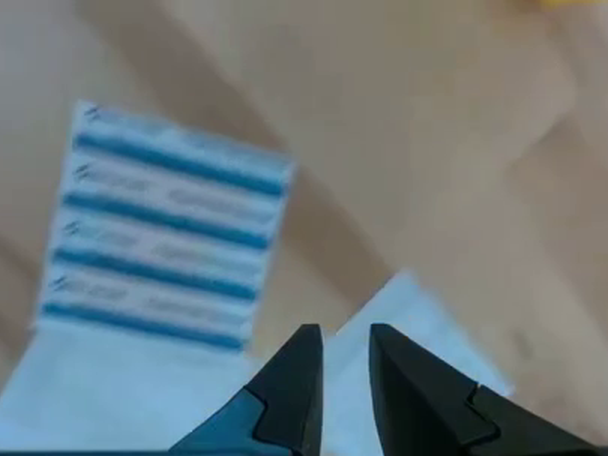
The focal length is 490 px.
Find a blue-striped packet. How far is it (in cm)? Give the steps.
Pixel: (173, 194)
Endpoints: (54, 212), (271, 259)
Size in the image = √((271 - 54)² + (259 - 212)²) = 222 px
Real size ≈ 6.1 cm
Depth = focal length × real size / size in the image = 490 × 6.1 / 222 = 13.5 cm
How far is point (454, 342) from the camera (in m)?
0.165
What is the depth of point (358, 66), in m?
0.141
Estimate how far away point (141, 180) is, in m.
0.136
